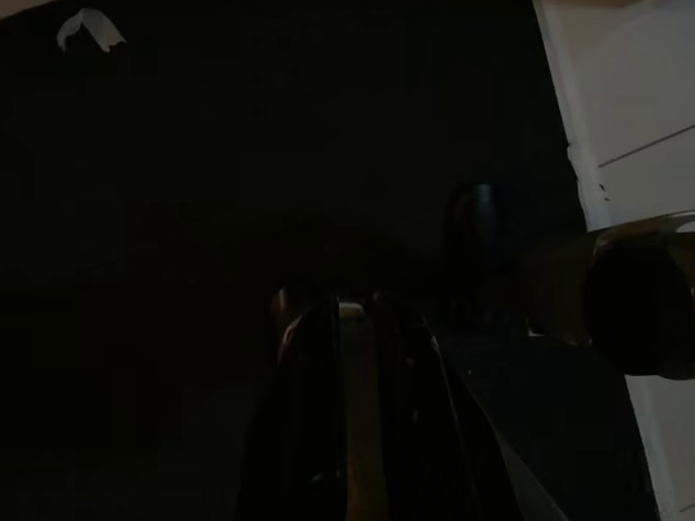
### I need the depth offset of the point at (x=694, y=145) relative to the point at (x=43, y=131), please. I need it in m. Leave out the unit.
0.15

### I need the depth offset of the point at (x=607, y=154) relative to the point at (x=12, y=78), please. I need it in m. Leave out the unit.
0.14

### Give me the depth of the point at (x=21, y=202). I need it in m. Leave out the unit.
0.57

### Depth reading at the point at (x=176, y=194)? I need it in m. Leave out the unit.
0.60

